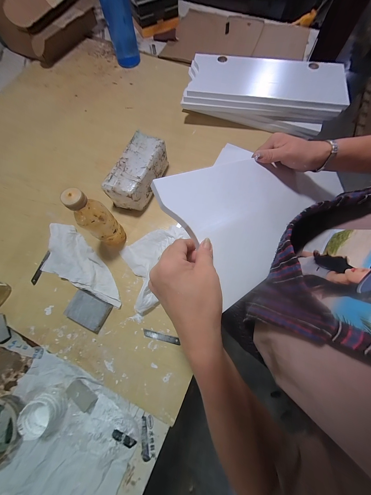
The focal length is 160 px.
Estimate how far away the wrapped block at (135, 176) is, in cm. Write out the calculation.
Edge pixels: (158, 138), (117, 207)
Actual span ≈ 24.8 cm
Apparent span = √((158 − 117)² + (207 − 138)²) = 80 px
Depth = focal length × actual span / apparent span = 160 × 24.8 / 80 = 49.6 cm
